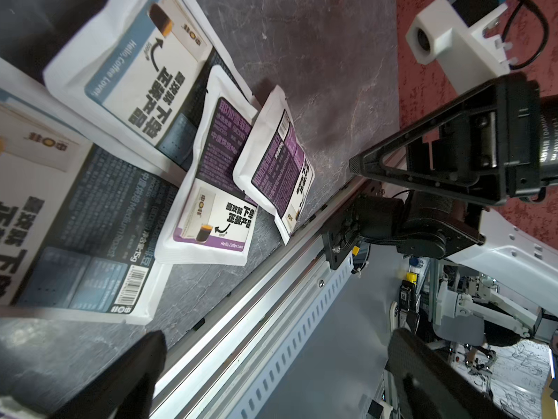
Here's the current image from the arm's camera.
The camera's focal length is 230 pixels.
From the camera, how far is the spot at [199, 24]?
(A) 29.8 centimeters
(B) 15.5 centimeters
(B)
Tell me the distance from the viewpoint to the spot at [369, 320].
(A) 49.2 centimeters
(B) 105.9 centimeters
(A)
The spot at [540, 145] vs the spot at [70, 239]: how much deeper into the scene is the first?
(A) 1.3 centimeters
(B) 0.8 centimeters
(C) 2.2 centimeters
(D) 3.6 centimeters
(D)
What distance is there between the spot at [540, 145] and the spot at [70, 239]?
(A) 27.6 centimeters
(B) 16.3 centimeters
(A)
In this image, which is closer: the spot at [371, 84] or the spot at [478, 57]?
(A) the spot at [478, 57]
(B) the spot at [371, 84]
(A)
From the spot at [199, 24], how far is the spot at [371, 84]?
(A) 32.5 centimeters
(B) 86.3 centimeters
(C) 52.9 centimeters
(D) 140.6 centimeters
(A)
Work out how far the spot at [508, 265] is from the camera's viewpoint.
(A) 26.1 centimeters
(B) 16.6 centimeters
(A)
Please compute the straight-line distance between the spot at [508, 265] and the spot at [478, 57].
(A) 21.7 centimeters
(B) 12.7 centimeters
(A)
